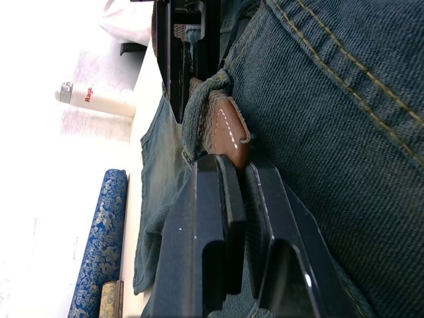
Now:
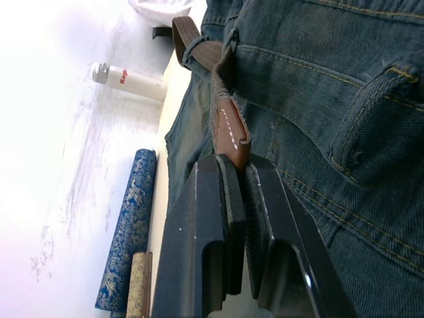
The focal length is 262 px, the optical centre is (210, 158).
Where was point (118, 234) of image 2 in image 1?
[86, 263]
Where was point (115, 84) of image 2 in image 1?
[80, 103]
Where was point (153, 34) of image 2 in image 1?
[120, 51]
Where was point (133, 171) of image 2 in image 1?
[101, 194]
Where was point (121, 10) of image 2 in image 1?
[87, 28]
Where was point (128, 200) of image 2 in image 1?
[96, 225]
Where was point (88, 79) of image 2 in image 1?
[51, 98]
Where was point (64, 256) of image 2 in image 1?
[24, 294]
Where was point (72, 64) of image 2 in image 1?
[34, 84]
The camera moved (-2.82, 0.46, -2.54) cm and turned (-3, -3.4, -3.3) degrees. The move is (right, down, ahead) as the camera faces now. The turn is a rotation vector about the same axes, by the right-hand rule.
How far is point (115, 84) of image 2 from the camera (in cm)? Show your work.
Match in image 1: (80, 103)
Lens distortion: small
Without the rotation = (80, 103) rotated by (3, 3.4, 3.3) degrees = (101, 83)
Parallax in x = 101 - 115 = -14 px
Pixels from centre = 101 - 210 = -109 px
Depth = (focal length * move right - pixels from centre * move ahead) / parallax = (262 * (-2.82) - (-109) * (-2.54)) / (-14) = (-738.84 - 276.86) / (-14) = -1015.7 / (-14) = 72.5 cm
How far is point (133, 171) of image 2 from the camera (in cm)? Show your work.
Match in image 1: (101, 194)
Lens distortion: small
Without the rotation = (101, 194) rotated by (3, 3.4, 3.3) degrees = (118, 174)
Parallax in x = 118 - 133 = -15 px
Pixels from centre = 118 - 210 = -92 px
Depth = (focal length * move right - pixels from centre * move ahead) / parallax = (262 * (-2.82) - (-92) * (-2.54)) / (-15) = (-738.84 - 233.68) / (-15) = -972.52 / (-15) = 64.8 cm
